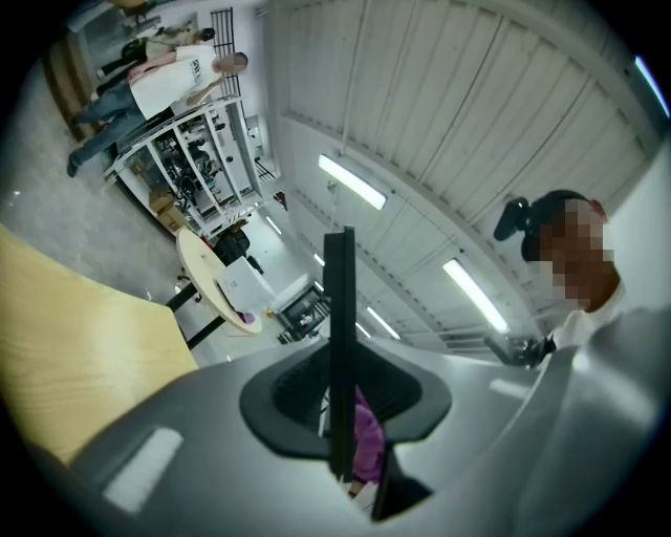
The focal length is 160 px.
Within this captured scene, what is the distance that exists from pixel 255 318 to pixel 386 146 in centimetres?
222.1

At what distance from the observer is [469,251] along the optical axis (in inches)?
61.62

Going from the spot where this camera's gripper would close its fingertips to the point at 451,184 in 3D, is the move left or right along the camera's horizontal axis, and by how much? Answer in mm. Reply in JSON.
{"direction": "right", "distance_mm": 1160}

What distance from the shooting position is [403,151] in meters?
1.480

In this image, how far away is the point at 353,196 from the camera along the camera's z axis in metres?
2.536

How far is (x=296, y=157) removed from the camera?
117.76 inches

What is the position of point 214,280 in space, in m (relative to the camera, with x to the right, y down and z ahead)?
(-0.816, 0.113, 0.895)

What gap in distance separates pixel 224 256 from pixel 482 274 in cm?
332.2

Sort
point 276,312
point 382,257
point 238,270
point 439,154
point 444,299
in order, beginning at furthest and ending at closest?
point 276,312
point 382,257
point 444,299
point 439,154
point 238,270

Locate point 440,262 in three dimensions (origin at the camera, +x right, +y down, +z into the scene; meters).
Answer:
(1.462, -0.011, 2.008)

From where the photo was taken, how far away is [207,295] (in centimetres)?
66.6

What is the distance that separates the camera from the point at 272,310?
4796mm

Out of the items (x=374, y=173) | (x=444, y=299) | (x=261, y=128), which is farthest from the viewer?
(x=261, y=128)

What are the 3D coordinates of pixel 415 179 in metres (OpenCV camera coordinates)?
(0.895, -0.959, 1.583)

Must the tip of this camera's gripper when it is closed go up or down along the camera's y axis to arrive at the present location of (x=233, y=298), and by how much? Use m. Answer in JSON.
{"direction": "down", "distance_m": 0.166}

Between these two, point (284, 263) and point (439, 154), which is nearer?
point (439, 154)

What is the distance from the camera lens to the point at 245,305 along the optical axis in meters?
0.903

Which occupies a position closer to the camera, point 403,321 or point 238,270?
point 238,270

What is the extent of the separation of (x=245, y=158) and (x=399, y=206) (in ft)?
8.678

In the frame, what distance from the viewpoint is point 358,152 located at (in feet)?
5.649

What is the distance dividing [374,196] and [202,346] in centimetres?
257.8

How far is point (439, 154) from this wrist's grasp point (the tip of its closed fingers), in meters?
1.877

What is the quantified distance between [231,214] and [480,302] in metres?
4.124

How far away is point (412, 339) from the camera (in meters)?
3.933

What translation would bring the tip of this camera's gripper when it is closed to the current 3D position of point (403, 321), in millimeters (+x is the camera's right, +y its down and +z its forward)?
(1748, 1499, 3806)

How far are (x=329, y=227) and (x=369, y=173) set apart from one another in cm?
165.8

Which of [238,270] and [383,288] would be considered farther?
[383,288]
